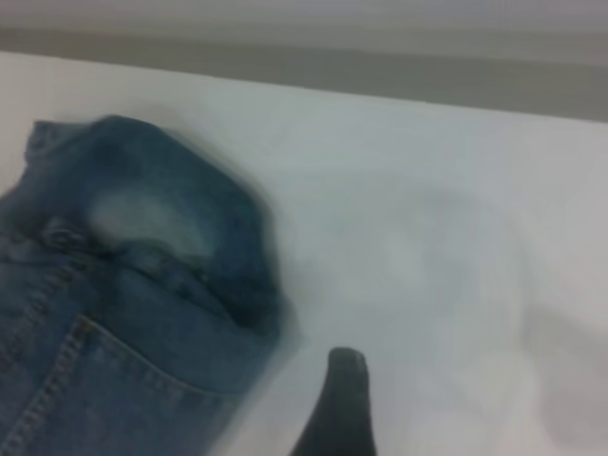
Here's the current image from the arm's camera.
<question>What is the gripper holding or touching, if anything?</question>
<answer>The gripper doesn't appear to be holding anything.</answer>
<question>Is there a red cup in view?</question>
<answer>No, there isn't.</answer>
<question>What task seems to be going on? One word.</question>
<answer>Folding</answer>
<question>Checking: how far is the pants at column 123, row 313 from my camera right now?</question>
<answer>It's about 38.3 centimeters away.</answer>
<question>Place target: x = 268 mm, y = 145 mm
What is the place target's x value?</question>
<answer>The place target's x value is 268 mm.</answer>
